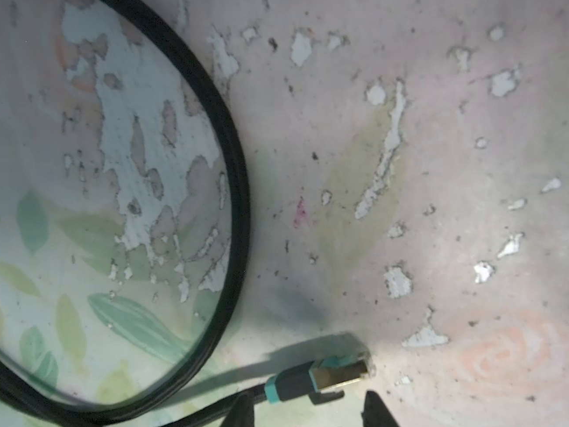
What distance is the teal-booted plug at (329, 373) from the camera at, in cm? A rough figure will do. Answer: I'd say 11 centimeters.
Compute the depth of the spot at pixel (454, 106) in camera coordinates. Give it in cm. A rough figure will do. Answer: Depth: 8 centimeters.
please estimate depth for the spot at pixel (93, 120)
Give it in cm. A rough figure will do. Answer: It's roughly 11 centimeters from the lens.
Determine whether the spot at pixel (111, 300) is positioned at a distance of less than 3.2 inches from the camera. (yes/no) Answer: no
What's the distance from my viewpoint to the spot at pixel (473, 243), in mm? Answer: The spot at pixel (473, 243) sits about 93 millimeters away.
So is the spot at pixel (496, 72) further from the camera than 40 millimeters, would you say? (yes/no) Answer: yes
